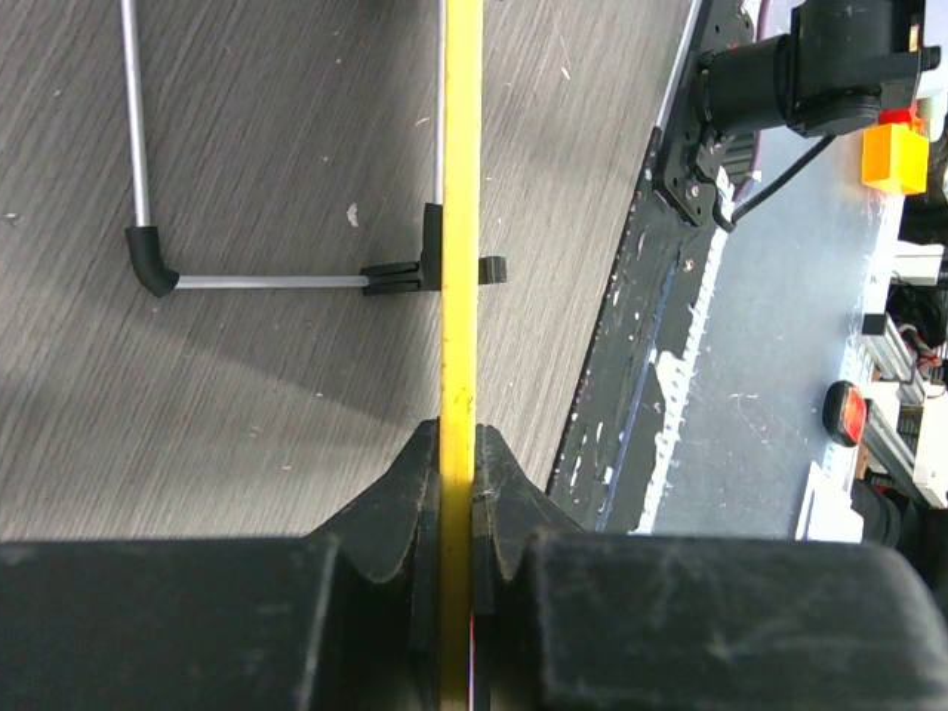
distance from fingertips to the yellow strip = 5.8 centimetres
